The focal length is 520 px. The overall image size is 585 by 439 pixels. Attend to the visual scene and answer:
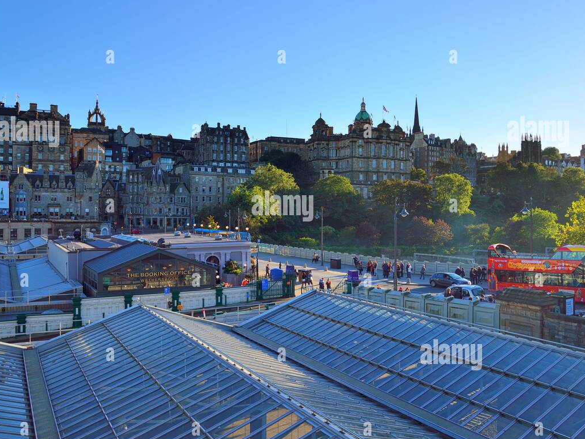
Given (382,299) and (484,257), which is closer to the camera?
(382,299)

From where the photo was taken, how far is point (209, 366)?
11728 millimetres

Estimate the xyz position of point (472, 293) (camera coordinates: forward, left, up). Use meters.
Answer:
(29.48, -10.09, -4.19)

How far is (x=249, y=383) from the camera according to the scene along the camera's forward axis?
1034cm

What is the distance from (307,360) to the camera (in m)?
15.9

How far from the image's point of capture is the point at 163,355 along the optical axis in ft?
43.4

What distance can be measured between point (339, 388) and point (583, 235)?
112ft

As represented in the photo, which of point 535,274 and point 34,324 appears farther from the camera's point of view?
point 535,274

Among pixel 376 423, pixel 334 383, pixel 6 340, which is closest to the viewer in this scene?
pixel 376 423

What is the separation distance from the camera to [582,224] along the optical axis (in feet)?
138

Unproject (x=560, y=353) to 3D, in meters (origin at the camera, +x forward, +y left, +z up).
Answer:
(12.39, -6.32, -3.17)

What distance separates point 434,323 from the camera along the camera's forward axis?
15.8 m

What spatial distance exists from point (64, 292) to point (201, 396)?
20579 millimetres

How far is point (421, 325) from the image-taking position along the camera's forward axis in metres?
15.9

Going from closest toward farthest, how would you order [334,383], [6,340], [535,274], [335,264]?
[334,383]
[6,340]
[535,274]
[335,264]

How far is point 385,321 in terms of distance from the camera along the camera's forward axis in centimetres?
1684

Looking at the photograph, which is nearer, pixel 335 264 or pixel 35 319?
pixel 35 319

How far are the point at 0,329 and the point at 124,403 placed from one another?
1300 cm

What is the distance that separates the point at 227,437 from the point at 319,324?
33.1ft

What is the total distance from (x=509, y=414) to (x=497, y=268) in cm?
2500

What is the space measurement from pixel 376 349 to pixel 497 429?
5091 mm

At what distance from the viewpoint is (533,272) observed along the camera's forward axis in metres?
32.3

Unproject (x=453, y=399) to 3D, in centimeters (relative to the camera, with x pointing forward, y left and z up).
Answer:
(1179, -365, -408)
